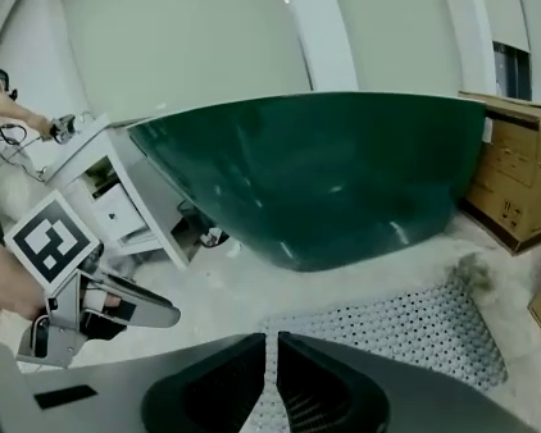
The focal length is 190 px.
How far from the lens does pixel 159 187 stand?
877 millimetres

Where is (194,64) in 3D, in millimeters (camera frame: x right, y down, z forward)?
(-447, -911, 968)

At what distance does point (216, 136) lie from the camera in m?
0.38

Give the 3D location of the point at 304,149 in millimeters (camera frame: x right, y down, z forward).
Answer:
(72, -145, 405)

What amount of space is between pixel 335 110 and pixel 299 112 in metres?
0.07

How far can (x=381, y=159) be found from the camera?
1.395 ft

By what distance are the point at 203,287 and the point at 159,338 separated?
27.0 cm

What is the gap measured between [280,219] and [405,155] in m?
0.37

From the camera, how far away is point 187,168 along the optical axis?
0.44 m

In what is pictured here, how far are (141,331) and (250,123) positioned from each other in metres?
0.85

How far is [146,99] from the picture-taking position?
1.06m

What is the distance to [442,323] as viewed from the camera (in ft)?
1.17

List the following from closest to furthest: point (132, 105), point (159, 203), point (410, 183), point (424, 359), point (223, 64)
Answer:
point (424, 359) < point (410, 183) < point (159, 203) < point (223, 64) < point (132, 105)

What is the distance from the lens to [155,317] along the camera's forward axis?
175 millimetres

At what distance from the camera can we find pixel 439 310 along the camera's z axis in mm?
392

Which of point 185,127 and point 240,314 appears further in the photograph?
point 240,314

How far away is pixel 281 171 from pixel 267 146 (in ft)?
0.21

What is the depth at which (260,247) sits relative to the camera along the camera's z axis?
25.08 inches

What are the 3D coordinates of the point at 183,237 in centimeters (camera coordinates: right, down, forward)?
(-58.6, 13.6, 123.9)

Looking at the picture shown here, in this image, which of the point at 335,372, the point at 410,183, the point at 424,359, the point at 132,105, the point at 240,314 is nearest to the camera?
the point at 335,372

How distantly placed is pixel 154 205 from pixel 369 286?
3.053ft

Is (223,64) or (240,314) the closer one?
(240,314)

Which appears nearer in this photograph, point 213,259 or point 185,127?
point 185,127
